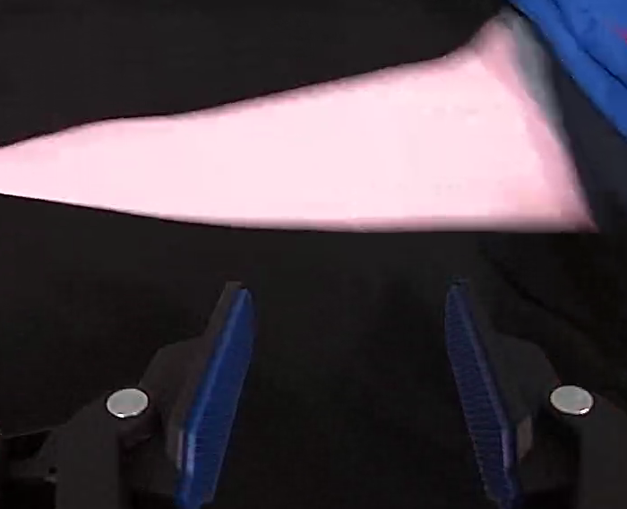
Query: what depth is the spot at pixel [129, 232] at
Roughly is fine. Write numbers in words.
Result: two hundred sixty-eight millimetres
Query: Range to the spot at pixel [215, 359]? Roughly is fine. Write numbers in words.
Result: ninety-three millimetres
Query: Which of the spot at pixel [359, 403] and the spot at pixel [468, 166] is at the front, depth-wise?
Result: the spot at pixel [359, 403]
Query: What's the range from the camera to the spot at pixel [237, 106]? Roughly is fine. Write numbers in words.
Result: two hundred ninety-seven millimetres
Query: So how far is the spot at pixel [215, 359] from the spot at pixel [286, 321]? Roughly is fine. Write numbers in words.
Result: one hundred forty-six millimetres
Query: I'd like the distance from the camera to the spot at pixel [116, 318]. Roughly is fine. Write numbers in words.
Result: two hundred forty-eight millimetres
Query: What distance is the spot at pixel [286, 321] from the camera at? Roughly is fine. Write numbers in words.
Result: two hundred thirty-nine millimetres
Query: how far the spot at pixel [129, 232] from the spot at pixel [237, 106]
Roughly is fine. Write numbers in words.
Result: ninety-two millimetres
